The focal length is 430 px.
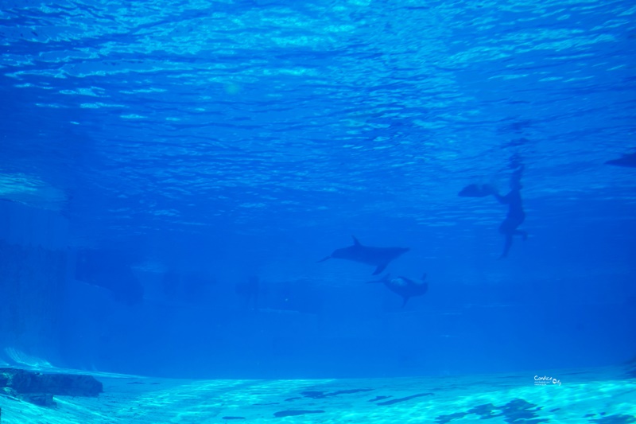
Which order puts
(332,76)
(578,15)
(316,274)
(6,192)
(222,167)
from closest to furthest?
(578,15) < (332,76) < (222,167) < (6,192) < (316,274)

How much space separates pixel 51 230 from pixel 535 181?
3166 cm

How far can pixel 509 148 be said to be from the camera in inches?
715

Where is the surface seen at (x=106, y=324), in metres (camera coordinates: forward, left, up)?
(45.69, 22.49, -11.94)

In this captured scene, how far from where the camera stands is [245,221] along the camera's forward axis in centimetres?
2942

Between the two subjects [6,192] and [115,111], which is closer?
[115,111]

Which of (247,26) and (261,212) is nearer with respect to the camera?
(247,26)

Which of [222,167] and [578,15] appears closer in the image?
[578,15]

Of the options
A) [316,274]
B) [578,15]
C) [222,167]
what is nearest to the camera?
[578,15]

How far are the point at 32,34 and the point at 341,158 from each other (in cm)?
1194

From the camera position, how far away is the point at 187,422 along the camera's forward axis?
30.4 ft

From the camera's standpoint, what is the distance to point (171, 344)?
148 ft

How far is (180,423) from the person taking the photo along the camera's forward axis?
916 centimetres

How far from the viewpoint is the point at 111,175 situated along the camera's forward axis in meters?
21.5

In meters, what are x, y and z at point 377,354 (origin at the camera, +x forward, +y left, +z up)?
(52.03, -7.19, -17.27)

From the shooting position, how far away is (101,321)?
152 feet

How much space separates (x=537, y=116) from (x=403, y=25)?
738 centimetres

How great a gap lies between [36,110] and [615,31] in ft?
61.0

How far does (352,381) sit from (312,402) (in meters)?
3.94

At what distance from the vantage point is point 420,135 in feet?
56.3

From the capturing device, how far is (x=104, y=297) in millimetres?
48281

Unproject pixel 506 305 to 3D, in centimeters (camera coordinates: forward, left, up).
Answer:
(6494, -2860, -1421)

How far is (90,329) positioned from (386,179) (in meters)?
38.3
